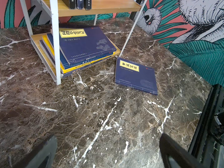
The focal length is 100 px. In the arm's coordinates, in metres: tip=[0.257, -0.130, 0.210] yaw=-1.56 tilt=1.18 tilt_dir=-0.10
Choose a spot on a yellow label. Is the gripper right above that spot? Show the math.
Yellow label: pixel (129, 65)
Spot straight below the gripper: (84, 161)
Offset right in the image ≈ 0.158 m
Offset up in the image ≈ 0.321 m
Image right, in the arm's axes = (cos(yaw), sin(yaw)) = (cos(-1.56), sin(-1.56)) = (0.011, -1.000)
Image up, in the arm's axes = (-sin(yaw), cos(yaw)) = (1.000, 0.011)
Move = offset right × image right + offset up × image up = 0.158 × (0.011, -1.000) + 0.321 × (1.000, 0.011) = (0.323, -0.154) m
Target = tip + move = (0.257, -0.130) + (0.323, -0.154) = (0.580, -0.284) m
Distance to move = √(0.323² + (-0.154)²) = 0.358 m
Lined up (within 0.02 m)? 0.358 ≥ 0.02, so no
